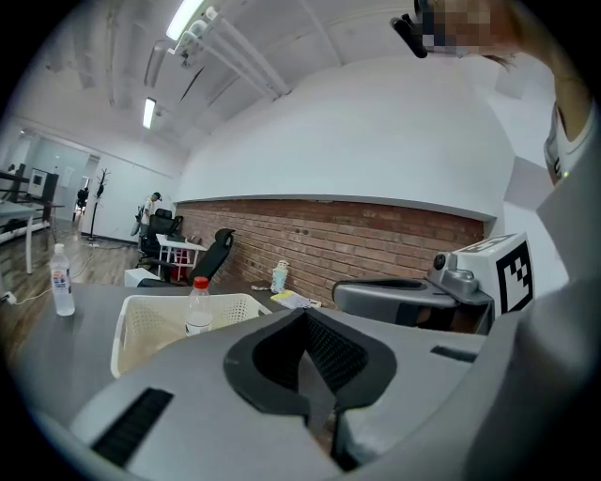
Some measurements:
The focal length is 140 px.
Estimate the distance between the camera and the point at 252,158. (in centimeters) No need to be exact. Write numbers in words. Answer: One hundred twenty-nine centimetres.
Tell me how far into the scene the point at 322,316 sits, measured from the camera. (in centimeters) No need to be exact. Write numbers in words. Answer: Ten centimetres.
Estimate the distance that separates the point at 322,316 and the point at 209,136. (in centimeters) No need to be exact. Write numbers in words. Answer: Three hundred ninety-seven centimetres.
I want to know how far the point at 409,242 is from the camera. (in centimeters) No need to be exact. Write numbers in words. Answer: Sixty-six centimetres.
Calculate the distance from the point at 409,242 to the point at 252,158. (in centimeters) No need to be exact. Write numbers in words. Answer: One hundred fifty-one centimetres.
